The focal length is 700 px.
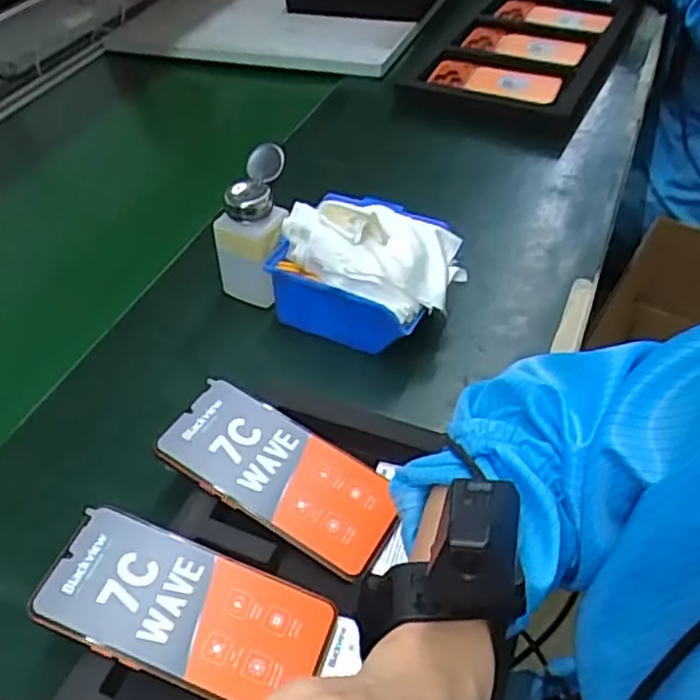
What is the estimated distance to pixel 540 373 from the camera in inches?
16.36

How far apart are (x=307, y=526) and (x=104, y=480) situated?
162mm

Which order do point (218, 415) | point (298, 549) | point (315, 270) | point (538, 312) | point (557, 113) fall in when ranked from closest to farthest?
1. point (298, 549)
2. point (218, 415)
3. point (315, 270)
4. point (538, 312)
5. point (557, 113)

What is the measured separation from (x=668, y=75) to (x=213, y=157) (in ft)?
2.516

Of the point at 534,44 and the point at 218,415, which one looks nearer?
the point at 218,415

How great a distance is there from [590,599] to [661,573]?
1.70 inches

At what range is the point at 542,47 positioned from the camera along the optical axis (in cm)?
85.9

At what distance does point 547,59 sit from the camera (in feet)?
2.824

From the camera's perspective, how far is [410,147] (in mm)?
814

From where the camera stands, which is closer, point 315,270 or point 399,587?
point 399,587

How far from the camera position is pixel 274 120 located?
111.0 cm

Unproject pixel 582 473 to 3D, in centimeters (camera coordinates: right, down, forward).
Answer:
(11.5, 6.1, 34.8)

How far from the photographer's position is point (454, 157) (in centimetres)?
78.2

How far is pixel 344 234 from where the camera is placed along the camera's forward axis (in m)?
0.541

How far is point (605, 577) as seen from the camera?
0.337 metres

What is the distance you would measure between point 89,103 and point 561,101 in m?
0.819

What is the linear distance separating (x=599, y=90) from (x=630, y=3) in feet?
0.549

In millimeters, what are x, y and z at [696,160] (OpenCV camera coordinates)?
(465, -254, 953)

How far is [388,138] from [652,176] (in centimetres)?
41.6

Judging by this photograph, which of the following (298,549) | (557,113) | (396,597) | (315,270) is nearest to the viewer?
(396,597)

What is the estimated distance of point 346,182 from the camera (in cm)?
86.4

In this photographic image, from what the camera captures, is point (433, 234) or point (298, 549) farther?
point (433, 234)

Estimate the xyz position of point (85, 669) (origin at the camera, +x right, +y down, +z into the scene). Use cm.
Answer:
(-14.5, 17.5, 38.1)
